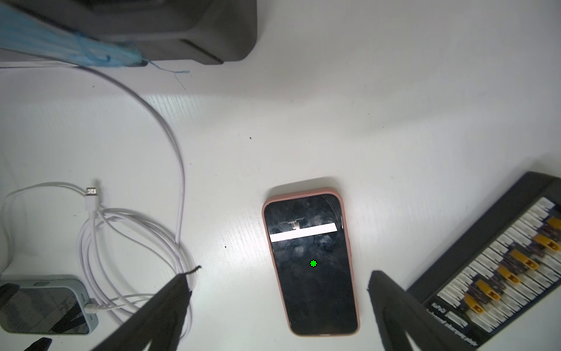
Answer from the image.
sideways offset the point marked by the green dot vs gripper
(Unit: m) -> Right: 0.033m
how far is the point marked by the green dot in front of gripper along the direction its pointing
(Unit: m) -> 0.071m
